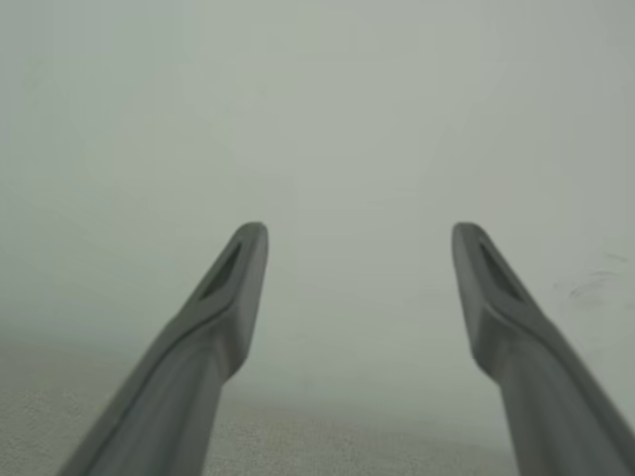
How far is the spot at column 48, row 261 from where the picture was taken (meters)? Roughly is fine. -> Depth: 0.66 m.
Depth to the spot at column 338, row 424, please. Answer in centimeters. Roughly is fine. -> The depth is 45 cm.
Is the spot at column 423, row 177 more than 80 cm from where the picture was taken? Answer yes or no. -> no
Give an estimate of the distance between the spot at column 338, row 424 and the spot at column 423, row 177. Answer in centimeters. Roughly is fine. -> It comes to 29 cm.
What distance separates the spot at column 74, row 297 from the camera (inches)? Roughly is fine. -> About 26 in.
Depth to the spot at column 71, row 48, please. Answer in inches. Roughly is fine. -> Its depth is about 23 in.
